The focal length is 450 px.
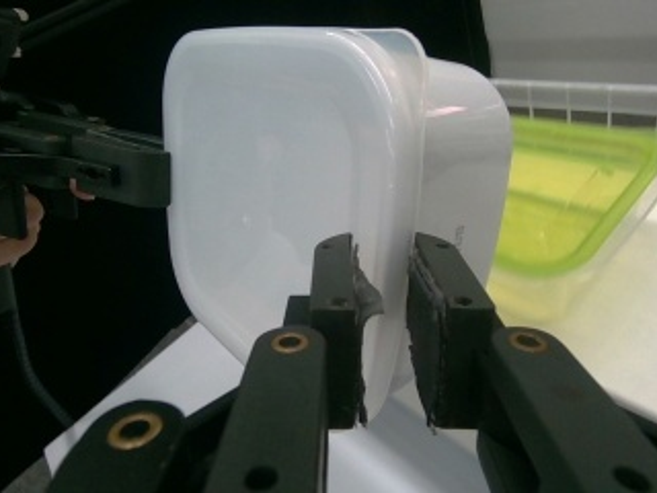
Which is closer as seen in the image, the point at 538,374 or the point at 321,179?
the point at 538,374

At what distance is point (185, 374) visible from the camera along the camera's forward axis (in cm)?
56.5

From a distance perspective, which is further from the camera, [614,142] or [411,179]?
[614,142]

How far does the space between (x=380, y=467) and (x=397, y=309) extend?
34.4 centimetres

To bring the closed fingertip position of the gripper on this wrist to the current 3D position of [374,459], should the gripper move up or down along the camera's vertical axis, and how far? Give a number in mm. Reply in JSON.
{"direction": "down", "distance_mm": 183}

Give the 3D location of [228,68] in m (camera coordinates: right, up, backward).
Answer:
(-0.033, 0.058, -0.147)

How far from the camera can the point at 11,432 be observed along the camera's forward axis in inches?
47.63

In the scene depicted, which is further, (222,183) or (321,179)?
(222,183)

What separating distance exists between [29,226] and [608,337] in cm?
27.1

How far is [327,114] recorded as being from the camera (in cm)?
10.7

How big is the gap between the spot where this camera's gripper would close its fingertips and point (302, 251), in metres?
0.030

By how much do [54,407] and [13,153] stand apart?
60.8cm

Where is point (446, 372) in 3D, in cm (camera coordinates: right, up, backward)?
(2.0, -2.1, -7.5)

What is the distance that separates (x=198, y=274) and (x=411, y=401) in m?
0.290

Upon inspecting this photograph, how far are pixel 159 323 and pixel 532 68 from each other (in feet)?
5.320

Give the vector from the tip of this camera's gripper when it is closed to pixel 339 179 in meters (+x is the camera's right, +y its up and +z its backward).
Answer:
(-0.010, 0.025, 0.004)

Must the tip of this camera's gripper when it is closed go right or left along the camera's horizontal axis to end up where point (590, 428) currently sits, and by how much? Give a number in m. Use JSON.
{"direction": "right", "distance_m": 0.017}

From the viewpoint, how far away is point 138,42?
3.320ft

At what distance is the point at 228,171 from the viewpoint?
0.164m

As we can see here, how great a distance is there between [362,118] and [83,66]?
1080 millimetres

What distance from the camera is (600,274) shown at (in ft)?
0.727

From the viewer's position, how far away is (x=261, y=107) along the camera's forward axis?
5.36 inches

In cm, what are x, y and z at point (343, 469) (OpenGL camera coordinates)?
(1.4, -20.2, -40.2)

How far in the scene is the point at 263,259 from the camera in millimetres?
159

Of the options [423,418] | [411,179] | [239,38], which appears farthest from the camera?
[423,418]

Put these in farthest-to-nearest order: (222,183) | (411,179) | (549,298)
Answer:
(549,298), (222,183), (411,179)

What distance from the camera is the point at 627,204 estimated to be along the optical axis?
18.7 centimetres
